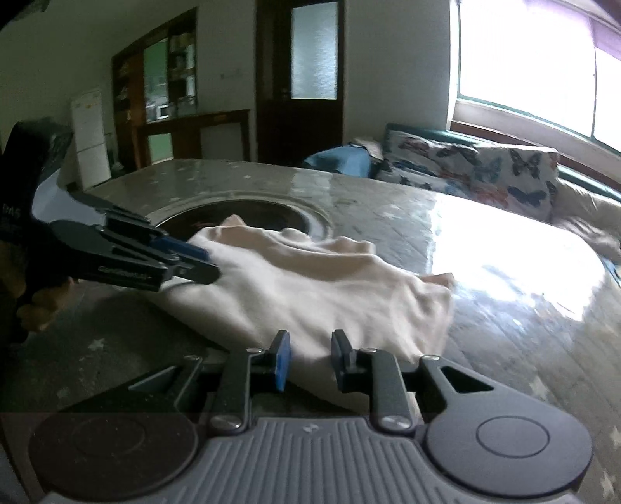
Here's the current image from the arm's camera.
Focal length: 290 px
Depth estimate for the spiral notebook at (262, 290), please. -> I can't spot any spiral notebook.
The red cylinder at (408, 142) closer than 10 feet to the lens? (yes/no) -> This image doesn't seem to have a red cylinder in it.
